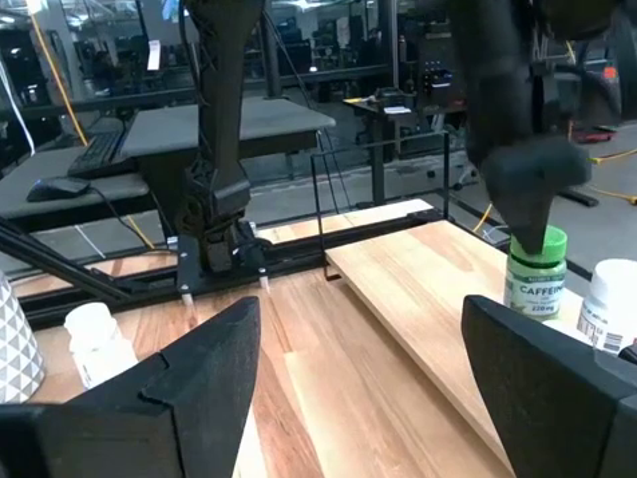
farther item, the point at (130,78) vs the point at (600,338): point at (130,78)
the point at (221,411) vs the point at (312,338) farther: point at (312,338)
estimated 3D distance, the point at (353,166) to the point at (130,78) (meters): 1.836
